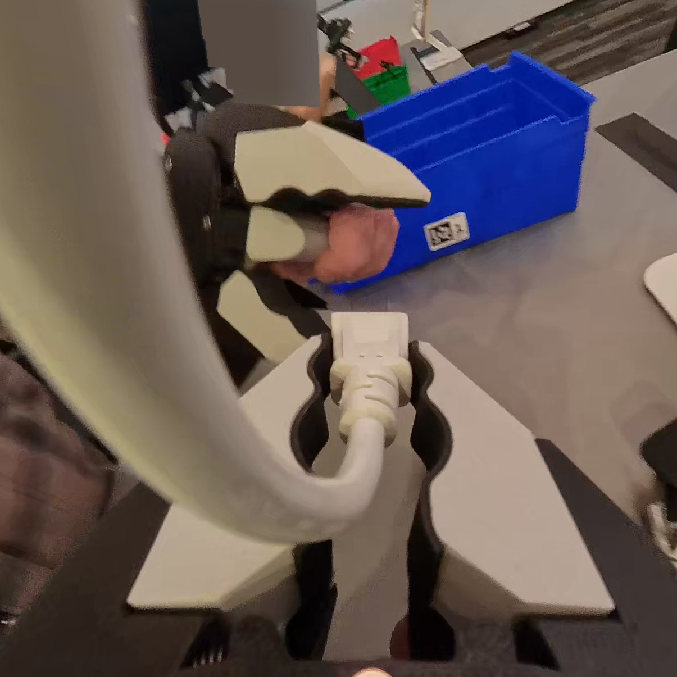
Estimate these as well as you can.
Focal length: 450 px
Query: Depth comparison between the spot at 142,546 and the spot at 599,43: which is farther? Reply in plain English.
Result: That's the spot at 599,43.
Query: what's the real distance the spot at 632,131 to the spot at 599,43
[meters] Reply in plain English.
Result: The distance is about 4.10 metres.
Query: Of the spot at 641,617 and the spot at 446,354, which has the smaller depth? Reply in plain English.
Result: The spot at 641,617 is in front.
